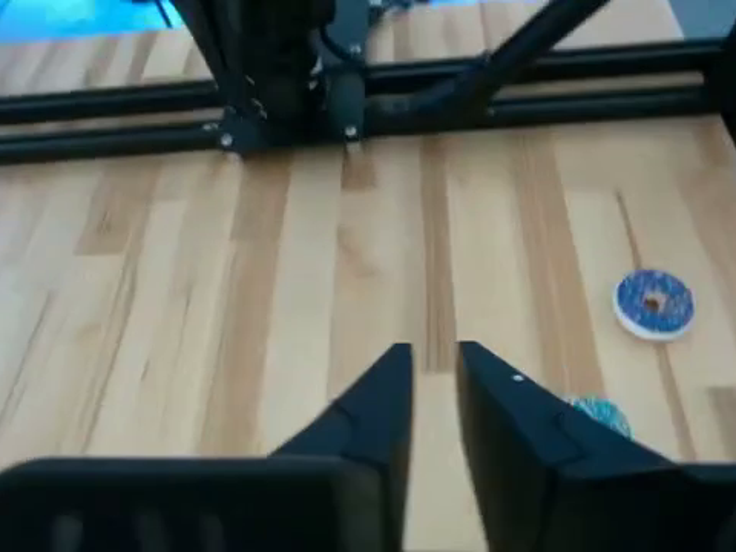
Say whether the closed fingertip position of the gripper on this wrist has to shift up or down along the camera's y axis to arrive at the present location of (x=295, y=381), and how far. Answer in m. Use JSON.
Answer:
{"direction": "down", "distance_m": 0.050}

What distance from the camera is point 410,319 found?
0.34 meters

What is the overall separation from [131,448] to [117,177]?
250mm

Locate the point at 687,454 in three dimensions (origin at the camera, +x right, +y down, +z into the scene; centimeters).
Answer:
(18.5, 10.3, 27.5)

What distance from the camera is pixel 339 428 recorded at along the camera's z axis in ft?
0.22

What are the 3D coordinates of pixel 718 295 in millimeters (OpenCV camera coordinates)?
(235, 13, 319)

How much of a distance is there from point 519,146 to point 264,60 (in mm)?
211

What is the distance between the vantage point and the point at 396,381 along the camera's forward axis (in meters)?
0.08

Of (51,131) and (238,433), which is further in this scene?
(51,131)

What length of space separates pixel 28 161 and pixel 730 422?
1.969ft

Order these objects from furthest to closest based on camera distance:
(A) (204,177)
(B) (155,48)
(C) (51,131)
1. (B) (155,48)
2. (C) (51,131)
3. (A) (204,177)

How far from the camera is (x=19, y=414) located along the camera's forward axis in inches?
13.77

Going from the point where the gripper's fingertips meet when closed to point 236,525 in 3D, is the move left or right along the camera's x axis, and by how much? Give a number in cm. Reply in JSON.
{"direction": "left", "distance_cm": 2.5}

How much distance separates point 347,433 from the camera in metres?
0.07

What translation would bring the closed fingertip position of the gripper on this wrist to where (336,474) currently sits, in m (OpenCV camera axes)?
(-0.018, -0.006, -0.073)

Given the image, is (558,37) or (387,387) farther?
(558,37)

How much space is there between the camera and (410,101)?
1.361ft

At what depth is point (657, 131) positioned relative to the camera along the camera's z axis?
0.40m

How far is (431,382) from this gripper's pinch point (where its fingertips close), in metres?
0.22

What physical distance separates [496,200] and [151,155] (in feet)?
1.03

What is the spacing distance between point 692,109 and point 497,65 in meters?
0.17

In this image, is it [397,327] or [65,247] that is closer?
[397,327]

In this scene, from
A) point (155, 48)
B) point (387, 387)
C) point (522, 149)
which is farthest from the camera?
point (155, 48)

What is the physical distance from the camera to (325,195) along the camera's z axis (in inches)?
16.17

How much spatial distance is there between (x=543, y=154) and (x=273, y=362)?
0.27m

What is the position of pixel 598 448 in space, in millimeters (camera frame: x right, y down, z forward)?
(29, 22, 60)

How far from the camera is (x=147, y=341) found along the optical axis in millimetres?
365
